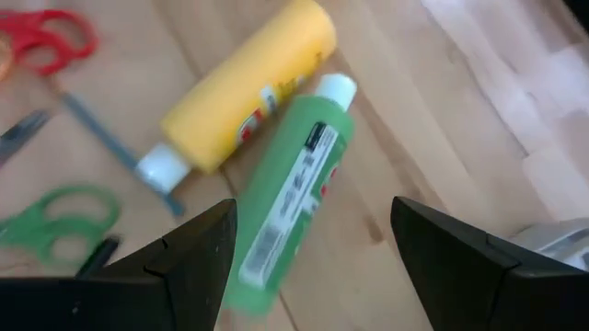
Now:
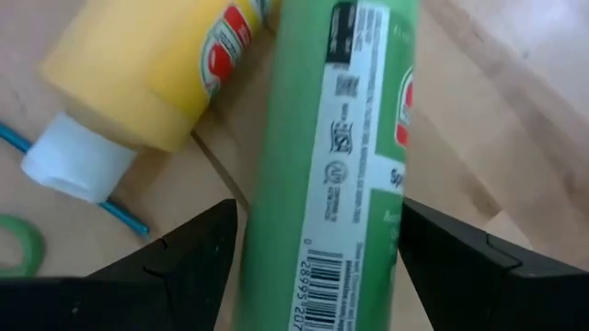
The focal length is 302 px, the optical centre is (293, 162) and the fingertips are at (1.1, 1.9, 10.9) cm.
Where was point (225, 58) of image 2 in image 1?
[248, 131]
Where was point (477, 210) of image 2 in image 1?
[370, 235]
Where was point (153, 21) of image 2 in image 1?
[220, 111]
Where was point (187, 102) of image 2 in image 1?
[226, 151]
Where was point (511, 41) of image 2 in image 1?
[409, 149]
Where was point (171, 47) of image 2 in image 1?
[226, 124]
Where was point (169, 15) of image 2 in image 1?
[228, 110]
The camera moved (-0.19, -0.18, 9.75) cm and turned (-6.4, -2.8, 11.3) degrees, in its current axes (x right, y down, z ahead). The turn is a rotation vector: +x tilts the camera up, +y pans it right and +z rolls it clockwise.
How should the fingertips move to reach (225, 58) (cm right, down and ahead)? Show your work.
In image 1: (248, 131)
Lens distortion: small
Corrected for the turn = (248, 131) rotated by (6.4, 2.8, -11.3) degrees = (254, 105)
Shift in y = 105 − 58 = 47 px
Pixels from centre = 105 − 162 = -57 px
Depth = (focal length × move down − pixels from centre × move ahead) ÷ shift = (302 × (-0.18) − (-57) × 9.75) ÷ 47 = (-54.36 − (-555.75)) ÷ 47 = 501.39 ÷ 47 = 10.7 cm
Right of the camera = (x − centre x) × depth ÷ focal length = (225 − 293) × 10.7 ÷ 302 = -2.4 cm
Down from the camera = (y − centre y) × depth ÷ focal length = (58 − 162) × 10.7 ÷ 302 = -3.7 cm
Offset = (right, down, depth) − fingertips = (-2.4, -3.7, 10.7) − (1.1, 1.9, 10.9) = (-3.5, -5.6, -0.2) cm
Is that point where the fingertips would close? no
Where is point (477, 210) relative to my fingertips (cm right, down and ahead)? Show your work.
In image 1: (370, 235)
Lens distortion: small
Corrected for the turn = (370, 235) rotated by (6.4, 2.8, -11.3) degrees = (394, 183)
Shift in x = 394 − 477 = -83 px
Pixels from centre = 394 − 293 = 101 px
Depth = (focal length × move right − pixels from centre × move ahead) ÷ shift = (302 × (-0.19) − 101 × 9.75) ÷ (-83) = (-57.38 − 984.75) ÷ (-83) = -1042.13 ÷ (-83) = 12.6 cm
Right of the camera = (x − centre x) × depth ÷ focal length = (477 − 293) × 12.6 ÷ 302 = 7.7 cm
Down from the camera = (y − centre y) × depth ÷ focal length = (210 − 162) × 12.6 ÷ 302 = 2.0 cm
Offset = (right, down, depth) − fingertips = (7.7, 2.0, 12.6) − (1.1, 1.9, 10.9) = (6.6, 0.1, 1.7) cm
Is that point where the fingertips would close? no
